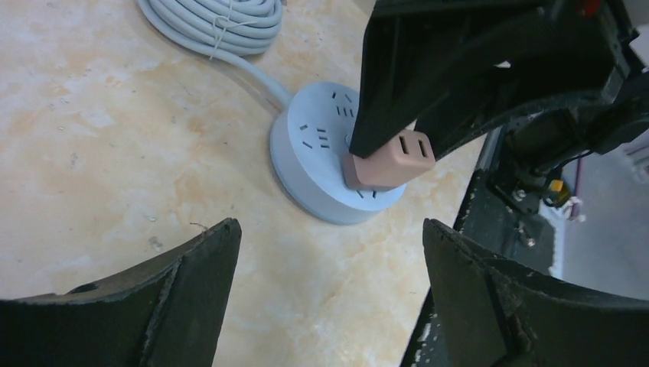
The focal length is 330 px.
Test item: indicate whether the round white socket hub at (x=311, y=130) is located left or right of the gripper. left
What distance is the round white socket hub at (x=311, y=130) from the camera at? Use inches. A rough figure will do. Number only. 9
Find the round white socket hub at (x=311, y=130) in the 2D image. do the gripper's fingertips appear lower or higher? lower
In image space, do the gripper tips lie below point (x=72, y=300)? no
